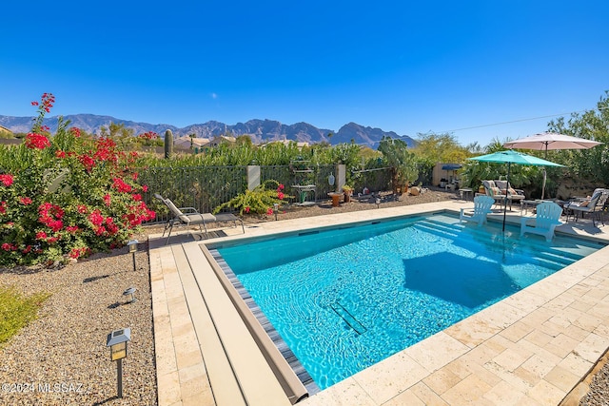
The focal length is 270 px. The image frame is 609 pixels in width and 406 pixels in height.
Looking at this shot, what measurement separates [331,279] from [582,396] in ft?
12.6

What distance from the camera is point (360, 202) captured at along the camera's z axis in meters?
13.0

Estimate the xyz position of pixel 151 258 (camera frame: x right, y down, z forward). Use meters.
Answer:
(-3.24, 1.17, 5.73)

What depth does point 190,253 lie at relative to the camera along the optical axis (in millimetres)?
6125

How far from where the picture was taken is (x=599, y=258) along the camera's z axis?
6000 millimetres

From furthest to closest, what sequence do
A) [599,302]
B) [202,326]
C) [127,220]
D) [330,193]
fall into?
[330,193]
[127,220]
[599,302]
[202,326]

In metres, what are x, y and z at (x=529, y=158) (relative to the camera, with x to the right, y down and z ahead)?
(6.46, -1.28, 7.77)

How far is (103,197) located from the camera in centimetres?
595

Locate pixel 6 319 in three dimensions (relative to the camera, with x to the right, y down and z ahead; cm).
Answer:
(-366, 144, 332)

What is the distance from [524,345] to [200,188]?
904cm

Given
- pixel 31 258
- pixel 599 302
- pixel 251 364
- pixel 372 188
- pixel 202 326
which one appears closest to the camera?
pixel 251 364

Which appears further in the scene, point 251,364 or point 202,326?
point 202,326

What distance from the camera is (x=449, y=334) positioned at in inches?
131

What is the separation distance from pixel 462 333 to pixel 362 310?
1595 mm

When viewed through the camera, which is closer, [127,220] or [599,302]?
[599,302]

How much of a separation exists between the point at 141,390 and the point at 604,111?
27508mm

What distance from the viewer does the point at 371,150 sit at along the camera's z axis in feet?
125

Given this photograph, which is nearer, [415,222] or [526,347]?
[526,347]

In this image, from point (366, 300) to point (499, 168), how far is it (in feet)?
43.7

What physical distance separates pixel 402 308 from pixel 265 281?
2709mm

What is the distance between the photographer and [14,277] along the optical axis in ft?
15.4

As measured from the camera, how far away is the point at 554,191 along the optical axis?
13.3 metres

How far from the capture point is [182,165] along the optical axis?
9070 mm
